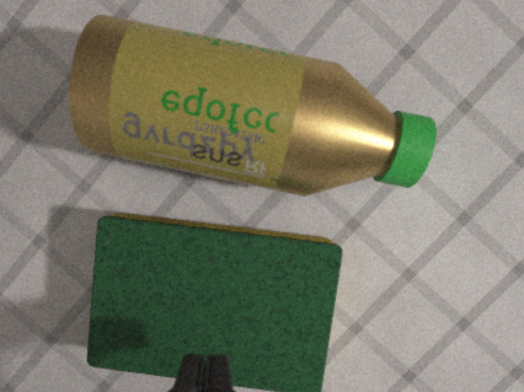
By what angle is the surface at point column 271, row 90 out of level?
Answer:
14 deg
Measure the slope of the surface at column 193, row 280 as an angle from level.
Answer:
0 deg
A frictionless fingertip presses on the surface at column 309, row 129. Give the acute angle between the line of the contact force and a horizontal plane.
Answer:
81 deg
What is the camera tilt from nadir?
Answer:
3 deg
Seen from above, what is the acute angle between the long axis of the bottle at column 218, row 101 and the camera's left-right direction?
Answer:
12 deg
